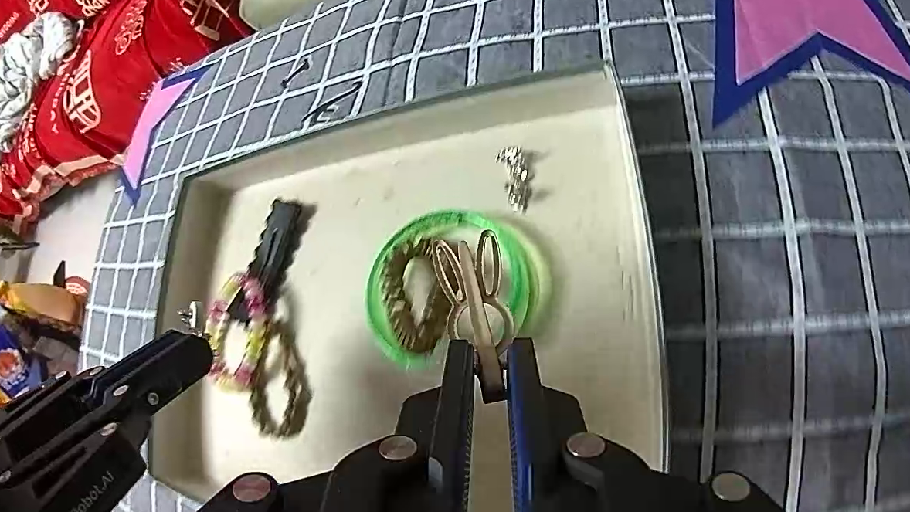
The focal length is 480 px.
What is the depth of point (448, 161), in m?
0.25
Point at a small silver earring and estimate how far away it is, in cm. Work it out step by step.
Pixel: (517, 172)
Edges: (508, 146), (526, 207)
Span in pixels = sqrt((526 - 508)^2 + (207 - 146)^2) = 64 px
True span ≈ 3.2 cm
Distance from the camera = focal length * true span / span in pixels = 480 * 3.2 / 64 = 24.0 cm
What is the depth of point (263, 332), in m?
0.24
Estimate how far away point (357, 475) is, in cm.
6.9
